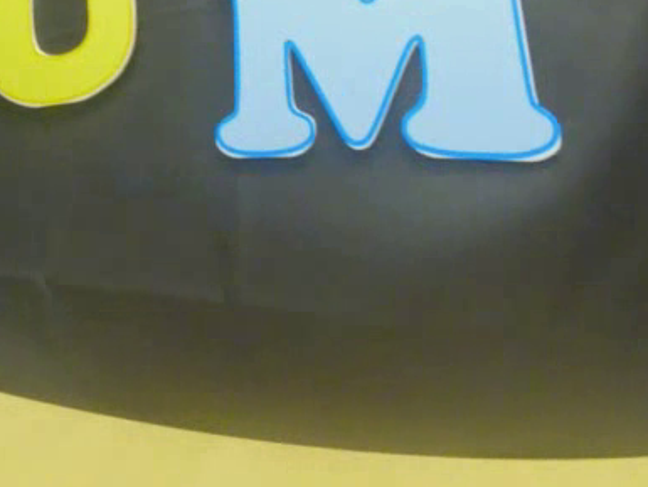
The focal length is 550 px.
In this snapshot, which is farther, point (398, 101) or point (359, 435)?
point (359, 435)

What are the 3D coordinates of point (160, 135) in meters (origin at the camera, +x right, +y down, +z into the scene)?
(-0.186, -0.146, 0.603)

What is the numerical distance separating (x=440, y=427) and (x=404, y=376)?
0.083 meters

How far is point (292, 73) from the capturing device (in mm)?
546

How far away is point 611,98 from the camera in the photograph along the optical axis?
458 millimetres

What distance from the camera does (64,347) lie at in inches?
26.52

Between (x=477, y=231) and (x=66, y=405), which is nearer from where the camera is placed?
(x=477, y=231)

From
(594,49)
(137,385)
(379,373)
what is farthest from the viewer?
(137,385)

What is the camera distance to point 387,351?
1.873 ft

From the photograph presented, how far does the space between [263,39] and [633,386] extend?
0.585m

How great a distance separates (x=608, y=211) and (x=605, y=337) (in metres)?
0.148

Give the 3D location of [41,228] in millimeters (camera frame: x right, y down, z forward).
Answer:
(-375, -29, 657)

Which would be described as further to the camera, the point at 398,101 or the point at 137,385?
the point at 137,385

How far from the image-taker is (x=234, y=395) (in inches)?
24.57

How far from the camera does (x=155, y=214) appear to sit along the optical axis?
617 mm

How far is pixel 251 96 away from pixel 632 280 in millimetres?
454

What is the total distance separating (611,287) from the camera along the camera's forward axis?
19.76 inches

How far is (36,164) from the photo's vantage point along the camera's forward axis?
0.647 metres

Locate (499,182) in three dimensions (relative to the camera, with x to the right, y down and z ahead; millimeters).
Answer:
(172, -68, 507)

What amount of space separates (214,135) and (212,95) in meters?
0.053

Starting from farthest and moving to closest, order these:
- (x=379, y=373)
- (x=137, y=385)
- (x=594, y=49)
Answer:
(x=137, y=385), (x=379, y=373), (x=594, y=49)

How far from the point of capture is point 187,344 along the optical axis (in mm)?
629

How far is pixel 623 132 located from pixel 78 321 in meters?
0.698
